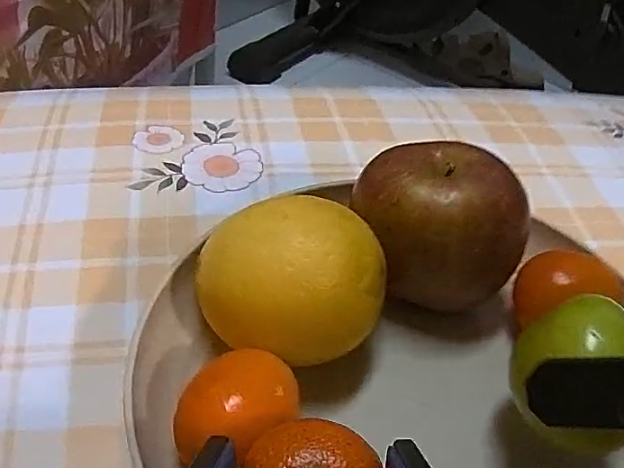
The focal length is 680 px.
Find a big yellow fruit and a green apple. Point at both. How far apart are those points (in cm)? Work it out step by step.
Big yellow fruit: at (293, 272), depth ≈ 20.0 cm
Green apple: at (592, 324), depth ≈ 18.4 cm
Difference in the image plane ≈ 8.9 cm
Depth difference = 20.0 − 18.4 = 1.6 cm
Distance = √(difference in the image plane² + depth difference²) = √(8.9² + 1.6²) = 9.0 cm
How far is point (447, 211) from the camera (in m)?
0.221
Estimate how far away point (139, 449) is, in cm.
18.0
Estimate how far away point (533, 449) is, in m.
0.219
